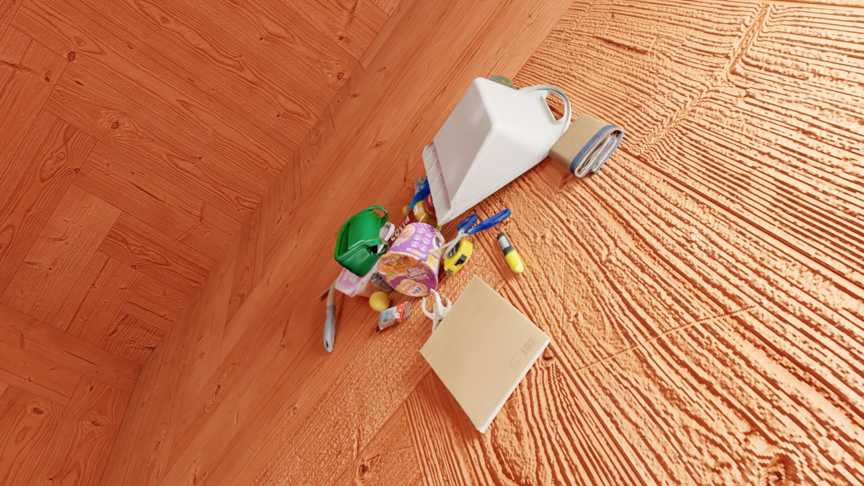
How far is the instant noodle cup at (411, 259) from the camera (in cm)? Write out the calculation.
Endpoints: (414, 222), (414, 297)
Actual size ~ 13.4 cm
Size in pixels = 297 - 222 = 75 px
Focal length ~ 620 px
Depth = focal length * actual size / size in pixels = 620 * 13.4 / 75 = 110.8 cm
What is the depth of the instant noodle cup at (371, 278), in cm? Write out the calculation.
Endpoints: (394, 224), (335, 289)
Actual size ~ 18.6 cm
Size in pixels = sqrt((394 - 335)**2 + (289 - 224)**2) = 88 px
Depth = focal length * actual size / size in pixels = 620 * 18.6 / 88 = 131.0 cm
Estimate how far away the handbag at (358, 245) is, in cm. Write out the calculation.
Endpoints: (363, 209), (363, 276)
Actual size ~ 13.6 cm
Size in pixels = 276 - 209 = 67 px
Depth = focal length * actual size / size in pixels = 620 * 13.6 / 67 = 125.9 cm
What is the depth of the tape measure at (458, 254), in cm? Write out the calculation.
Endpoints: (472, 242), (444, 272)
Actual size ~ 6.9 cm
Size in pixels = sqrt((472 - 444)**2 + (272 - 242)**2) = 41 px
Depth = focal length * actual size / size in pixels = 620 * 6.9 / 41 = 104.3 cm
